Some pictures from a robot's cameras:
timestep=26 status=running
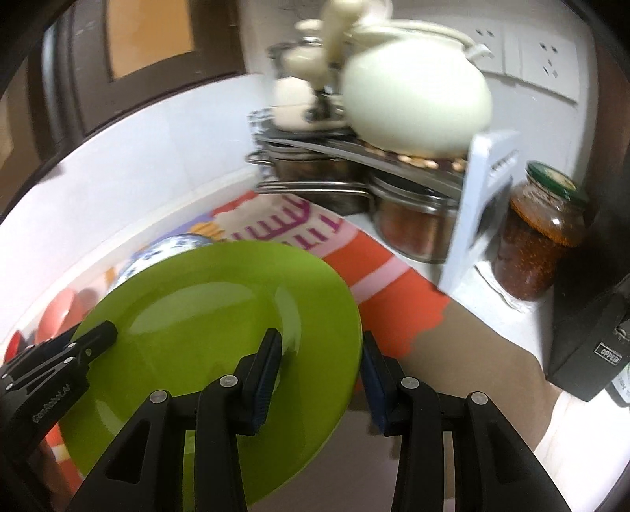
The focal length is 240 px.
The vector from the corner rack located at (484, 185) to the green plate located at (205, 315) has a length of 0.21 meters.
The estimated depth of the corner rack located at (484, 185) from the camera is 0.13 meters.
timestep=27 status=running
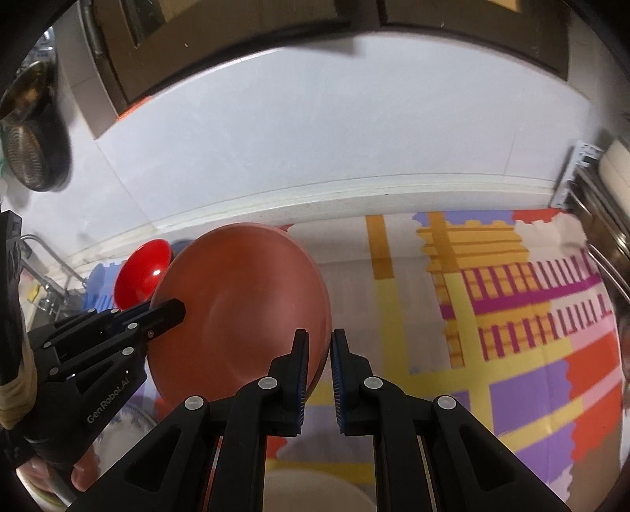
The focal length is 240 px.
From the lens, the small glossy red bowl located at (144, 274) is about 0.31 meters away.
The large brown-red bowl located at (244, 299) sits 0.17 meters from the camera.
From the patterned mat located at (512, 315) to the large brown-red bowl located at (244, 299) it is 0.29 meters.
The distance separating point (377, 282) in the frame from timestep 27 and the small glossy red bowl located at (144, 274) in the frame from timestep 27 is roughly 0.35 meters.
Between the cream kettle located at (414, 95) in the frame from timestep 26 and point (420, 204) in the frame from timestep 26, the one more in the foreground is the cream kettle located at (414, 95) in the frame from timestep 26.
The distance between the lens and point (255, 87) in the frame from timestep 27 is 0.20 meters.
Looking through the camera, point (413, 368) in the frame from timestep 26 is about 0.19 meters away.
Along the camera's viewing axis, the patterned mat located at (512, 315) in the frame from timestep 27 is 0.22 meters out.
